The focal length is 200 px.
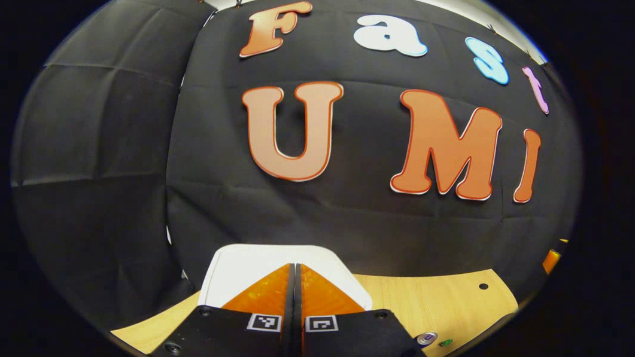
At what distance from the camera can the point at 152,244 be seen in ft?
1.550

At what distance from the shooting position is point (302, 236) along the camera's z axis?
598mm

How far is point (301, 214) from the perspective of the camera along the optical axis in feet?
1.899

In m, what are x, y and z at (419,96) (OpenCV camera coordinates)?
(0.289, -0.249, 0.428)

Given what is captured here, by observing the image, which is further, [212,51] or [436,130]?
[212,51]

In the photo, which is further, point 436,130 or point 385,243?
point 385,243

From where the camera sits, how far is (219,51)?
50.8cm

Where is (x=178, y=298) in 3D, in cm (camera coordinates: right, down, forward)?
(-61.0, 64.6, 52.9)

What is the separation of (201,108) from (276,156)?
1.118 ft

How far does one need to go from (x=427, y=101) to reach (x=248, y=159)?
1.875 feet

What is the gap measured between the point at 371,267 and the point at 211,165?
2.205 ft

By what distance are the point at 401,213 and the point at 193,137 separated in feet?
2.367

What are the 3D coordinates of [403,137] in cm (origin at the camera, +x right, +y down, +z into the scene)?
(23.3, -12.0, 46.6)

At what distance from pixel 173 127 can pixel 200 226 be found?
17.20 inches

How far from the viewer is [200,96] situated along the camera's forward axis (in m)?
0.527

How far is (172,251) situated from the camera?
22.41 inches

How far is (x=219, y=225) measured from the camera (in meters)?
0.607

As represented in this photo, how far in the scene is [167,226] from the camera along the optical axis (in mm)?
557

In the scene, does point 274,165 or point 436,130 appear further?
point 274,165

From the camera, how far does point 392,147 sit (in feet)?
1.565

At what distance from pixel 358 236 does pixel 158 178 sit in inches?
28.07
